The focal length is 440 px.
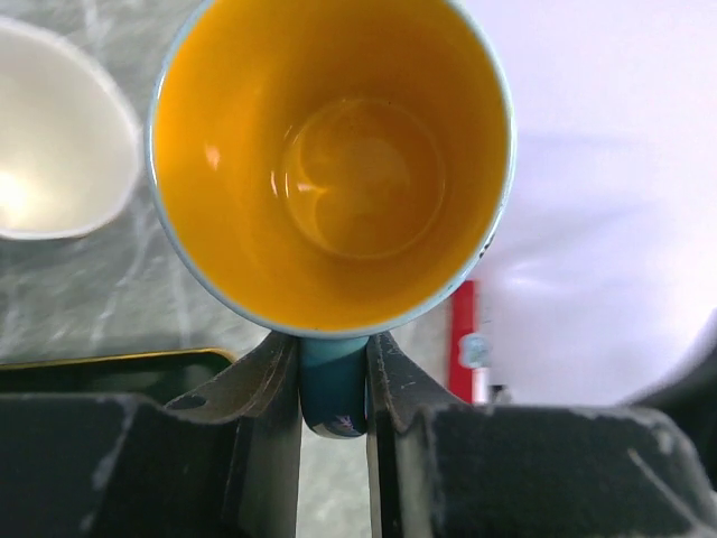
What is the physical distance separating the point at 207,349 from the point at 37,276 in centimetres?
10.9

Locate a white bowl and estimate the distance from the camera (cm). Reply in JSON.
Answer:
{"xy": [45, 135], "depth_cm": 17.9}

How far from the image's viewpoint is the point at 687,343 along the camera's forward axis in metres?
0.563

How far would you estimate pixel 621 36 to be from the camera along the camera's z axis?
0.477m

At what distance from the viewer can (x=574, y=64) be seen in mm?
508

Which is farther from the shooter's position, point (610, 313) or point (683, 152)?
point (610, 313)

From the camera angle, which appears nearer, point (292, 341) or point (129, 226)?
point (292, 341)

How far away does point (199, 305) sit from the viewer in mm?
324

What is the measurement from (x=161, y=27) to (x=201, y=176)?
306 millimetres

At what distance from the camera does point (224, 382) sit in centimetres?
8.7

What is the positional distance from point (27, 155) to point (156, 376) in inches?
6.19

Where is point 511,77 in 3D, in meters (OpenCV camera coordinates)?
(0.194, -0.244, 0.547)

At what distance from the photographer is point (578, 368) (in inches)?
25.74

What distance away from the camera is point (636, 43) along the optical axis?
0.473m

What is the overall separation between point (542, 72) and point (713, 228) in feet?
0.880

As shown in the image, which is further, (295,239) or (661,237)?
(661,237)

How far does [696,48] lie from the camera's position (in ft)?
1.479

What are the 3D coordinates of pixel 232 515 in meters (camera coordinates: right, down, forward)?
(-0.020, 0.039, 0.069)
